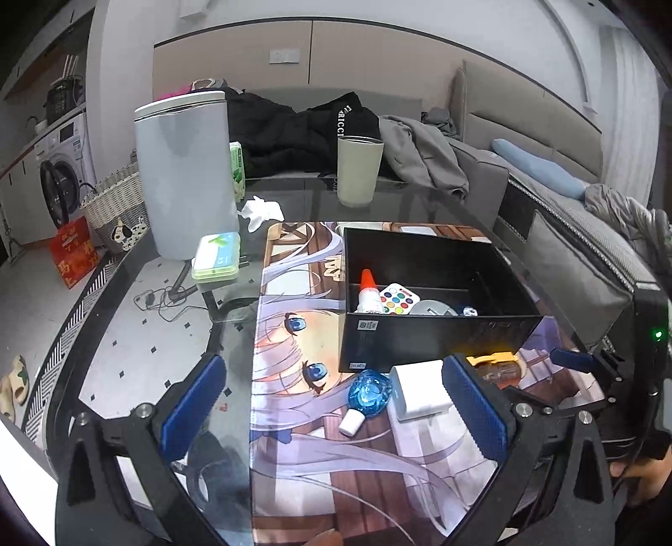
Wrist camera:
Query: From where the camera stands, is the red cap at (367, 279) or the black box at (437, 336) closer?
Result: black box
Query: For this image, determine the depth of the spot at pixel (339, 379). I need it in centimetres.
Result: 20.2
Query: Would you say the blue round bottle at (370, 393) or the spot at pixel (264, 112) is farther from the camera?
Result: spot at pixel (264, 112)
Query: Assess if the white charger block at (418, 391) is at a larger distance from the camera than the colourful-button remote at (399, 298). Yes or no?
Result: No.
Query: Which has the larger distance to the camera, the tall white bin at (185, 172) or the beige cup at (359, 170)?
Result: beige cup
